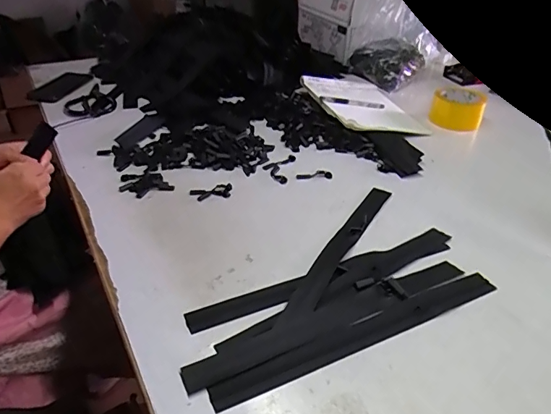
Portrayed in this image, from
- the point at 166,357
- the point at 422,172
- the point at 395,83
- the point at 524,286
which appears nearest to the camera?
the point at 166,357

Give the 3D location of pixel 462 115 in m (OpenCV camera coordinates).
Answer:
(0.377, -0.184, 0.892)

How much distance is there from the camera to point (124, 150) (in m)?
0.781

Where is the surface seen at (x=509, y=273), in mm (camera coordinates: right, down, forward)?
(295, 83, 558)

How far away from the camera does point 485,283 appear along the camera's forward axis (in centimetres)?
53.7

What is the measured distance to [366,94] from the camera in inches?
39.22

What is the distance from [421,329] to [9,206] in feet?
1.807

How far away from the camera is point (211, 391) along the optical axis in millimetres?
414

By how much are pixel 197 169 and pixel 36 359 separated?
1.226ft

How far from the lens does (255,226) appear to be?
61.3 cm

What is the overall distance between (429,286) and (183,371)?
296mm

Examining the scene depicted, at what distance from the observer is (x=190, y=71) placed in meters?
0.959

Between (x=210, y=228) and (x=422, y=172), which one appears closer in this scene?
(x=210, y=228)

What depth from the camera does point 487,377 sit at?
43.2 cm

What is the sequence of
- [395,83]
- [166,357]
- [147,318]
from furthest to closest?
1. [395,83]
2. [147,318]
3. [166,357]

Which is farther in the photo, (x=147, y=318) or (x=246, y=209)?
(x=246, y=209)

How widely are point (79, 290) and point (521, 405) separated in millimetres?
584

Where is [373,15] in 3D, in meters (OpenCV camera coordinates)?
(0.247, -0.483, 1.117)

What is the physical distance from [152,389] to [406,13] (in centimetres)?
103.5

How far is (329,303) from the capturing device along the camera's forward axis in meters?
0.500

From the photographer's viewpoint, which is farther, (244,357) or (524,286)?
(524,286)

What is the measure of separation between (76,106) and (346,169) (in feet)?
1.883

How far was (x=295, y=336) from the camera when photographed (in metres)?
0.463
